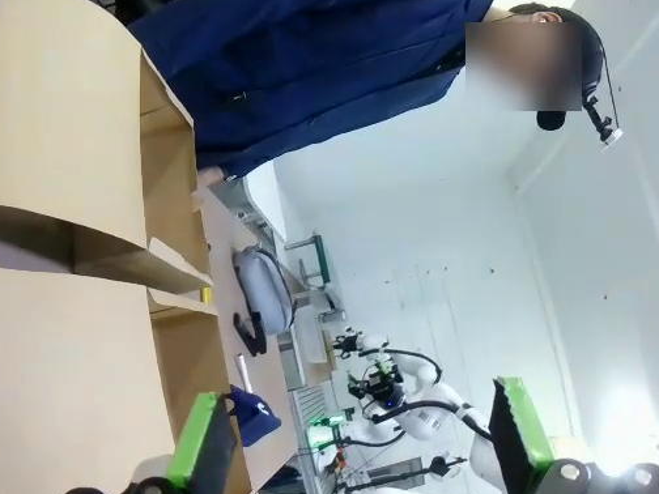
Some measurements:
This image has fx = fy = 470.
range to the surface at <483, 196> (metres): 3.7
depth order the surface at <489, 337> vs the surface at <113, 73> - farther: surface at <489, 337>
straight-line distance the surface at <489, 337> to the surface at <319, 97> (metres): 3.0
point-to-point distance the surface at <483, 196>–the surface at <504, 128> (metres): 0.7
